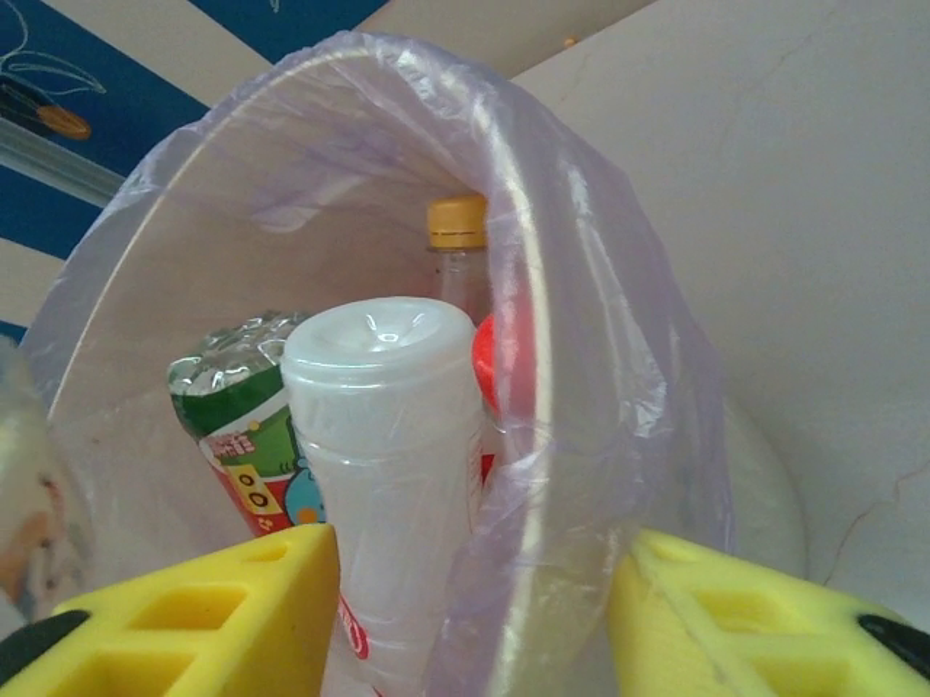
depth of the white bottle @ column 379, row 378
(Unit: inches)
Answer: 5.7
Looking at the image, how far left or right of the fingertips is the white bottle @ column 379, row 378 in inches?
Answer: left by 0.9
